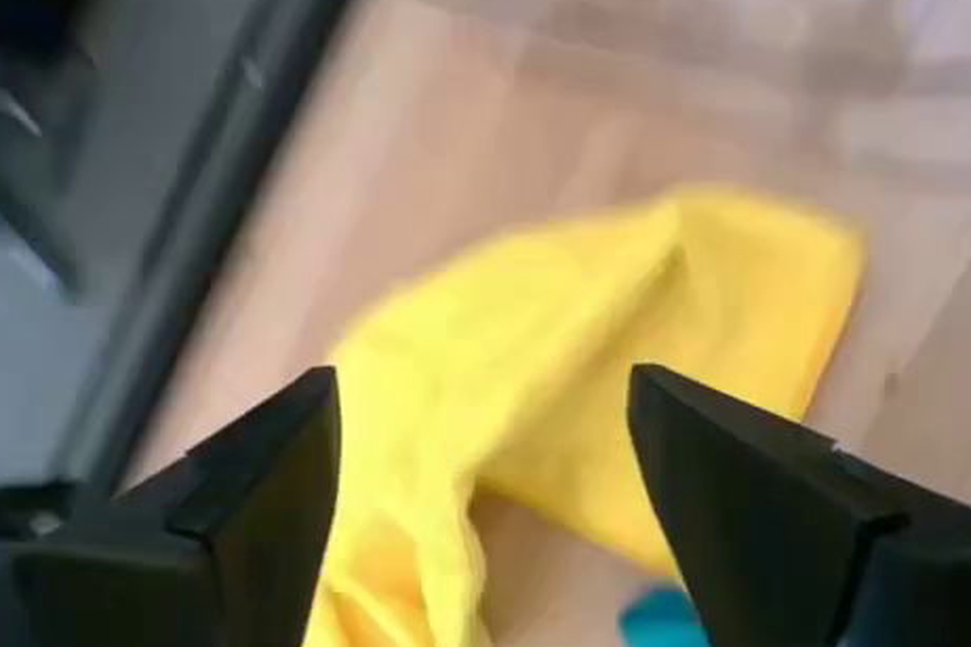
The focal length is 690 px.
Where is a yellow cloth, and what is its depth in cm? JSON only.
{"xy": [700, 283], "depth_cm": 23.3}
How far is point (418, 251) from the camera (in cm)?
33.8
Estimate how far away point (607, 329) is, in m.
0.230
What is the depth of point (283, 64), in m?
0.385
